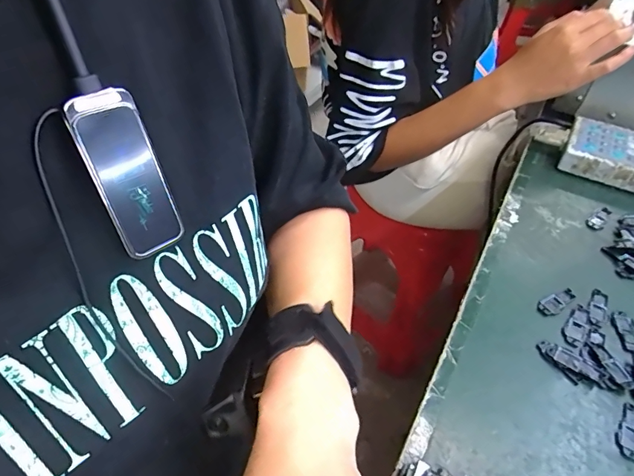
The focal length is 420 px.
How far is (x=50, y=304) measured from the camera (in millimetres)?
159

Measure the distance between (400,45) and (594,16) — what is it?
22.4cm

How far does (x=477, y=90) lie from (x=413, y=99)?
0.341ft

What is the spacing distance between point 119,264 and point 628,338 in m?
0.38

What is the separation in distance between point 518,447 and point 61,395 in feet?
0.89

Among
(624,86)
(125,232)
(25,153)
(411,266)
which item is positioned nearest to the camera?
(25,153)

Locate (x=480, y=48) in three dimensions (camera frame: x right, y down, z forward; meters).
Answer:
(0.292, -0.339, 0.744)

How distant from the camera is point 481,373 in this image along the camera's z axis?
31.5 cm

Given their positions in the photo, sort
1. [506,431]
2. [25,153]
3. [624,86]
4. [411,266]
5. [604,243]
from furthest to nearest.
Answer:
1. [411,266]
2. [624,86]
3. [604,243]
4. [506,431]
5. [25,153]

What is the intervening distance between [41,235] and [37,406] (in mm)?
69

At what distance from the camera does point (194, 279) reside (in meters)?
0.20

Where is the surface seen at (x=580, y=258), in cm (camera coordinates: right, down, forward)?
(25.1, 2.0, 39.7)

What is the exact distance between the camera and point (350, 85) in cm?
61.1

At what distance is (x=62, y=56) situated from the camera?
0.493 ft

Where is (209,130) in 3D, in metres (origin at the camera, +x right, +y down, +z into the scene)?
(-0.050, -0.051, 0.196)

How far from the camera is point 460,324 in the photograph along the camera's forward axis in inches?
13.50

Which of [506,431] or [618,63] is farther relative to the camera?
[618,63]

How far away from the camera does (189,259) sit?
198 mm

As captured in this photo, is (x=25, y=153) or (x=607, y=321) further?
(x=607, y=321)

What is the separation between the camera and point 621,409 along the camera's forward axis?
0.971 ft

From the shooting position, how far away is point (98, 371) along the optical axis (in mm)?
179

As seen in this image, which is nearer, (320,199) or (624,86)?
(320,199)

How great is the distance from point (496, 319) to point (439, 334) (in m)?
0.54
